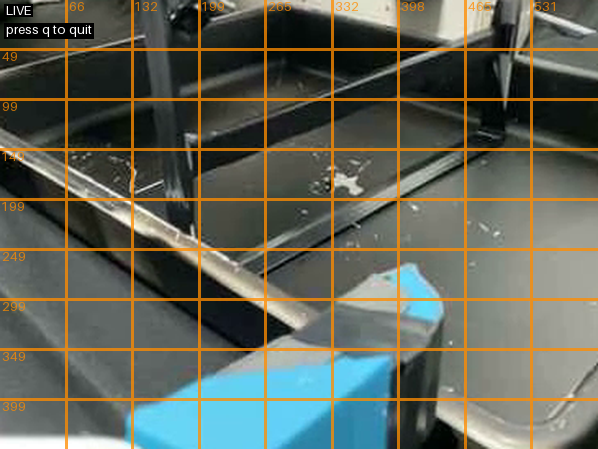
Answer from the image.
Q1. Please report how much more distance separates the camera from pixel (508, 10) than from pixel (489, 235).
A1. 5.9 cm more distance.

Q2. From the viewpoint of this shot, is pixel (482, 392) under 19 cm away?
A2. no

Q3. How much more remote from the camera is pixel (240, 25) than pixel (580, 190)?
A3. Something like 15.1 cm.

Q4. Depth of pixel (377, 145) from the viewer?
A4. About 44.6 cm from the camera.

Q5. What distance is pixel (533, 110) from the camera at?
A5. The depth is 44.7 cm.

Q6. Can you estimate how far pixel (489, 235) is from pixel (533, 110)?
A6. Close to 12.9 cm.

